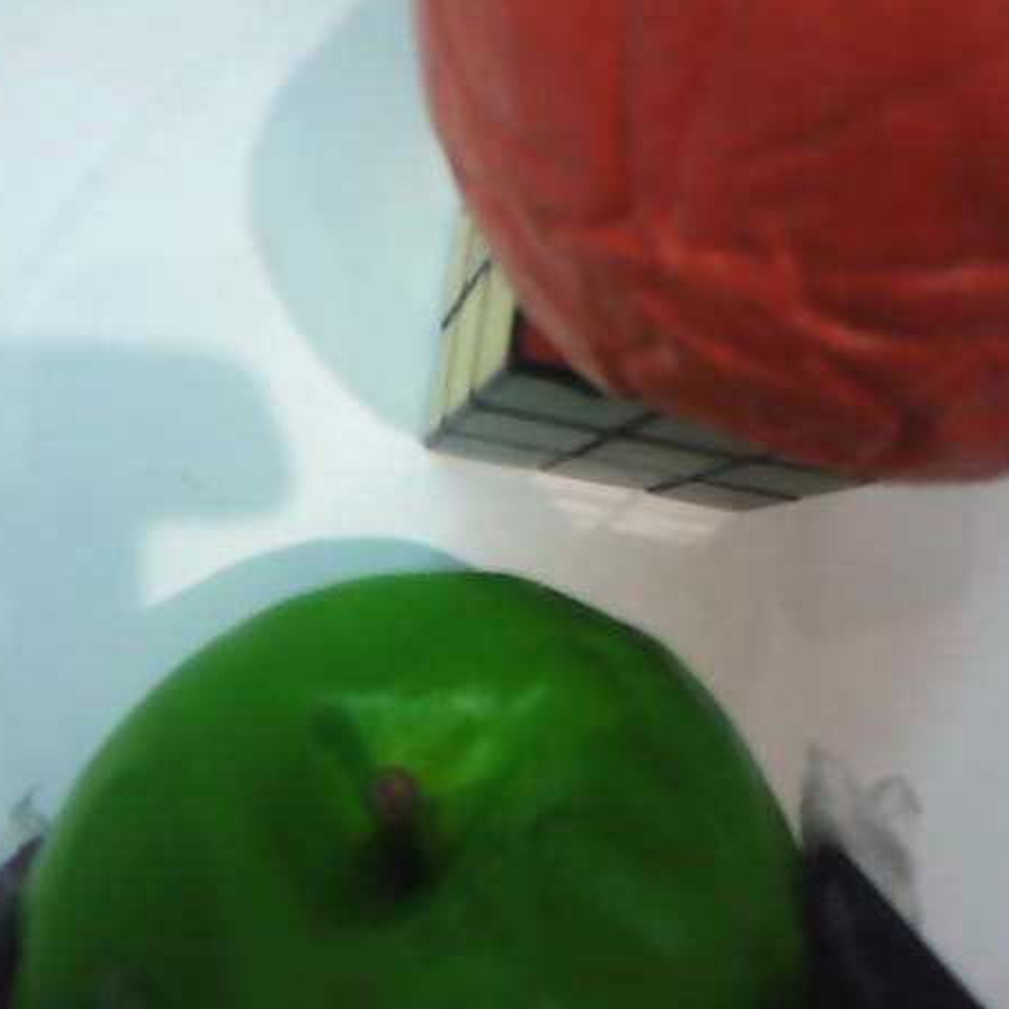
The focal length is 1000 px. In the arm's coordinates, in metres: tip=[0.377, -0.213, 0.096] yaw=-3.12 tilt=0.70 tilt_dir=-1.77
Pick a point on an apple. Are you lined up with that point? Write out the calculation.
Apple: at (424, 788)
Where the gripper would land, going straight down: (421, 882)
Gap right in the picture ≈ 0.000 m
Gap up in the picture ≈ 0.009 m
Picture right, in the arm's axes = (cos(yaw), sin(yaw)) = (cos(-3.12), sin(-3.12)) = (-1.000, -0.022)
Picture up, in the arm's axes = (-sin(yaw), cos(yaw)) = (0.022, -1.000)
Move = gap right × picture right + gap up × picture up = 0.000 × (-1.000, -0.022) + 0.009 × (0.022, -1.000) = (0.000, -0.009) m
New position = tip + move = (0.377, -0.213) + (0.000, -0.009) = (0.377, -0.222) m
Distance to move = √(0.000² + (-0.009)²) = 0.009 m
Lined up (within 0.02 m)? 0.009 < 0.02, so yes
